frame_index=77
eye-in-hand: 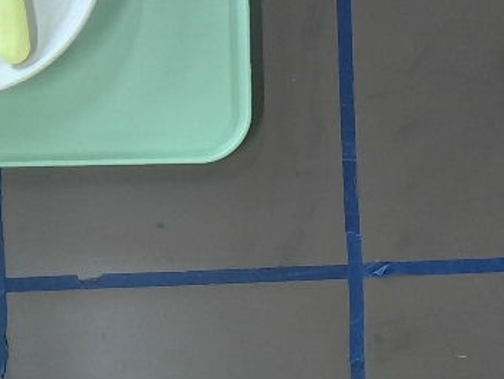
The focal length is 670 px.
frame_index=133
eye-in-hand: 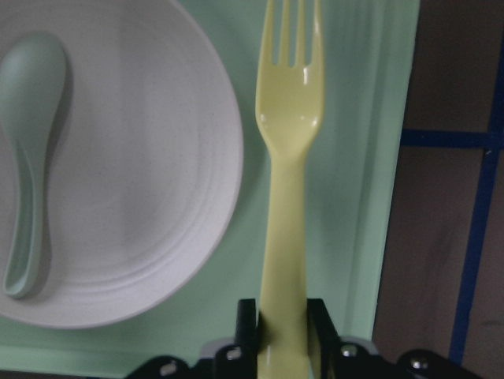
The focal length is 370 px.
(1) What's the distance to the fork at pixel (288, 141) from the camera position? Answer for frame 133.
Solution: 0.162 m.
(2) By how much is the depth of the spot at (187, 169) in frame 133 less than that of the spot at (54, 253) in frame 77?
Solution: 0.260 m.
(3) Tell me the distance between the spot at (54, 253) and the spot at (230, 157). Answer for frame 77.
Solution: 0.139 m.
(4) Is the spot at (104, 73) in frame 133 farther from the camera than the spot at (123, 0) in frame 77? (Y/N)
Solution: N.
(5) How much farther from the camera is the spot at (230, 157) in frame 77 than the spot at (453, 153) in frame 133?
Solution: 0.246 m.
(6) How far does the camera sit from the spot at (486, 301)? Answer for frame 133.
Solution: 0.241 m.
